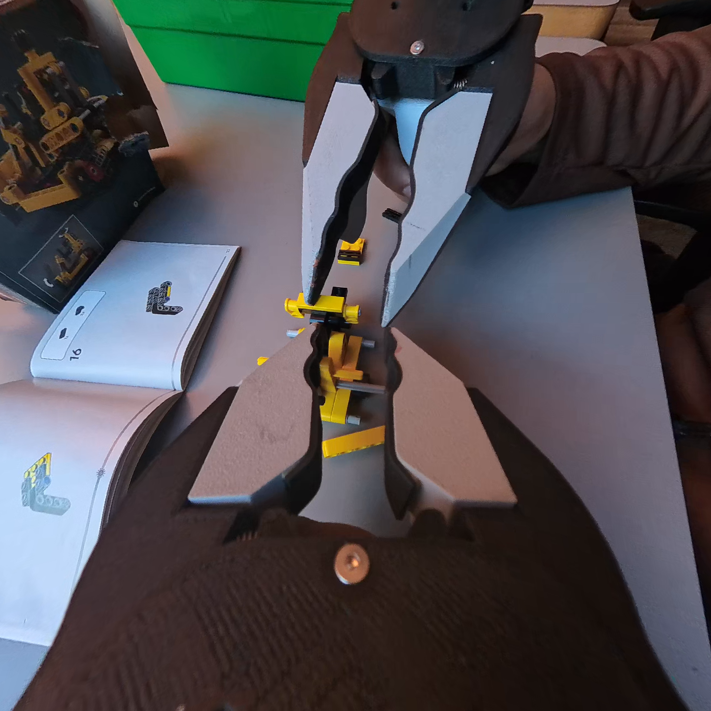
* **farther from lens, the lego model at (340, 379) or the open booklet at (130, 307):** the open booklet
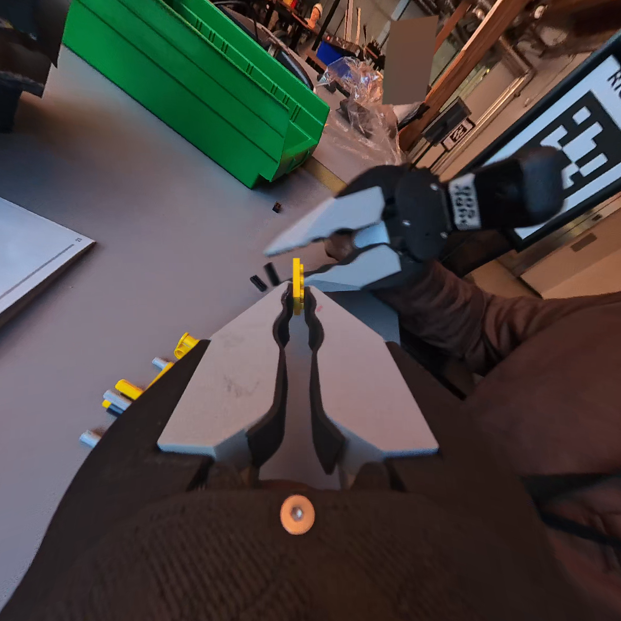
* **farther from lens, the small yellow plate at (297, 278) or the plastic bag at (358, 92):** the plastic bag
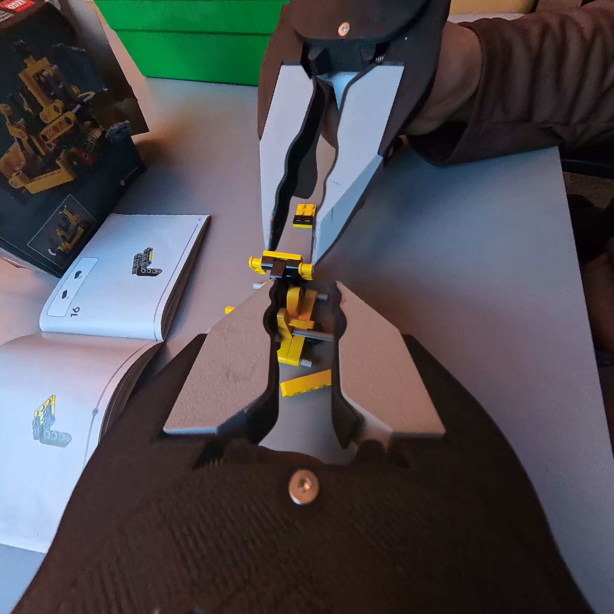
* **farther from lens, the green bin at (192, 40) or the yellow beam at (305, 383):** the green bin
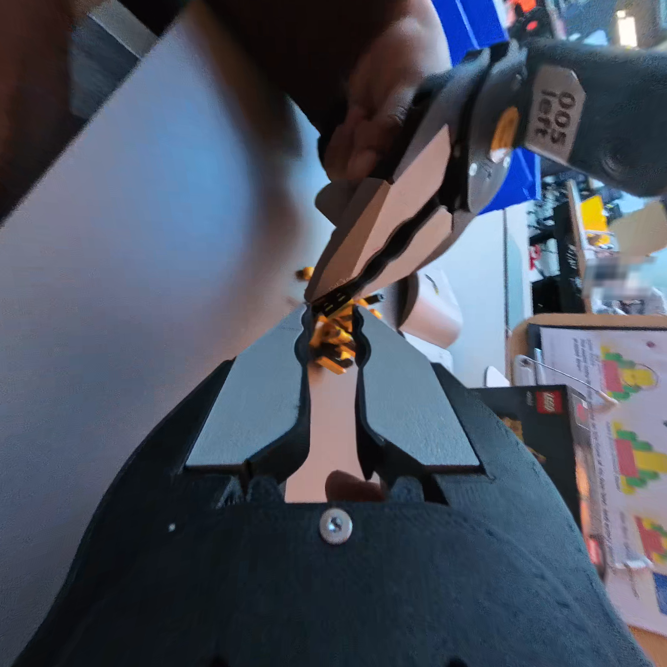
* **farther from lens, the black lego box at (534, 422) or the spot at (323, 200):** the black lego box at (534, 422)
